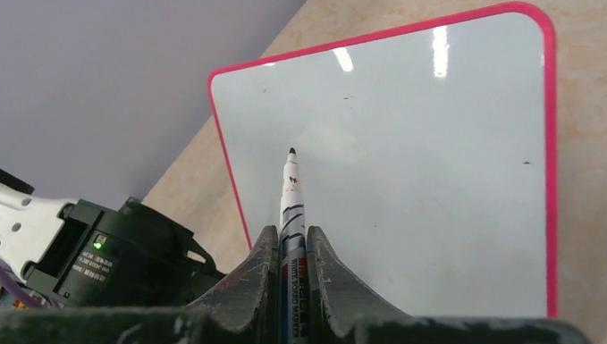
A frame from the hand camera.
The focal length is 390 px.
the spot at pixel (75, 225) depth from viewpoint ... 0.269 m
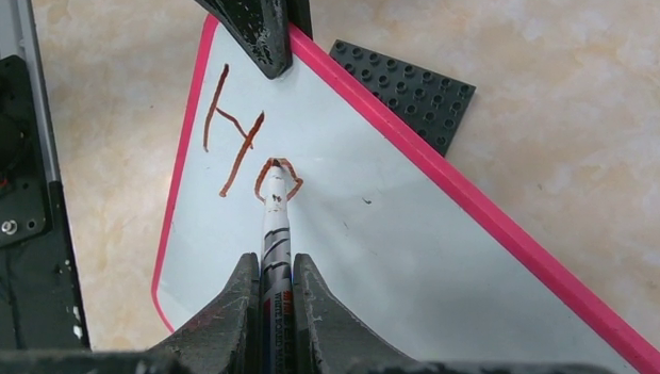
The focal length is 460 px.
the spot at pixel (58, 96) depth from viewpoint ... 0.451 m
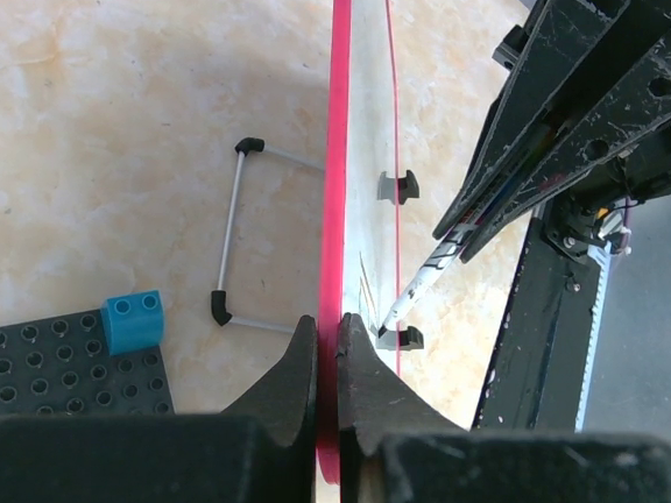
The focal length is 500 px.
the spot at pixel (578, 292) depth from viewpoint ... 0.578 m
